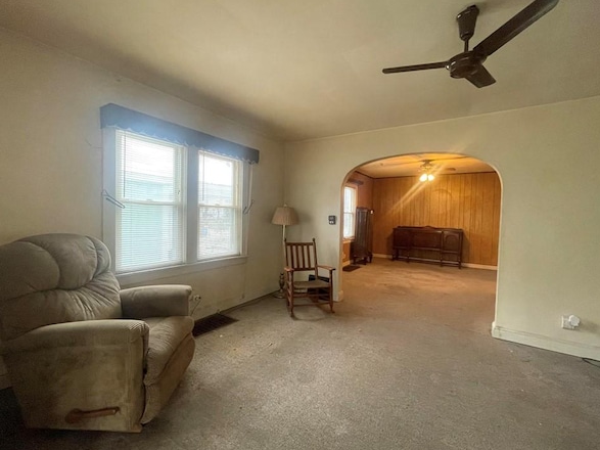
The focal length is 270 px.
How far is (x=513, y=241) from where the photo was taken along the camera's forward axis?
9.78 feet

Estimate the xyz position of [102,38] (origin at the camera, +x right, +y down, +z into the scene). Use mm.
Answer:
(-1399, -1321, 1861)

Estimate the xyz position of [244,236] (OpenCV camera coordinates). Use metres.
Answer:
(-0.79, 0.17, 3.78)

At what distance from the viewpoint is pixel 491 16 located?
162 centimetres

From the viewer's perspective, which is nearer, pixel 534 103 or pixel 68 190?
pixel 68 190

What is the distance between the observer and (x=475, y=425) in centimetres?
170

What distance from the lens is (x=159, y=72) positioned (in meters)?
2.30

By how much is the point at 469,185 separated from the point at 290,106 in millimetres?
6027

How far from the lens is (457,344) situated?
2.81m

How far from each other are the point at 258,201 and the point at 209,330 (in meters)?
1.88

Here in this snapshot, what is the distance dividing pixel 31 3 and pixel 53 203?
4.20 ft

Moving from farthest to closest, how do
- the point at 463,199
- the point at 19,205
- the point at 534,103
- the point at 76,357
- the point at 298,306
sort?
the point at 463,199
the point at 298,306
the point at 534,103
the point at 19,205
the point at 76,357

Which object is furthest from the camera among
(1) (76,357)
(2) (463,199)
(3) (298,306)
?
(2) (463,199)

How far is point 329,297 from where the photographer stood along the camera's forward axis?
11.7 feet

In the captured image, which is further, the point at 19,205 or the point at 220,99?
the point at 220,99

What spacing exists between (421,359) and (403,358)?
0.16 metres

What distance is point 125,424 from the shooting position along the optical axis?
57.6 inches

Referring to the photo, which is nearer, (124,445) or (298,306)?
(124,445)

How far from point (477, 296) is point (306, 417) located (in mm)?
4028

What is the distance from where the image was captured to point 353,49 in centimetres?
193

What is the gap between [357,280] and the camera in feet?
17.9

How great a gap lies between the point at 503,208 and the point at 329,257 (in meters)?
2.24

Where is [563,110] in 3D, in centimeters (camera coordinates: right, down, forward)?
(264, -114, 274)
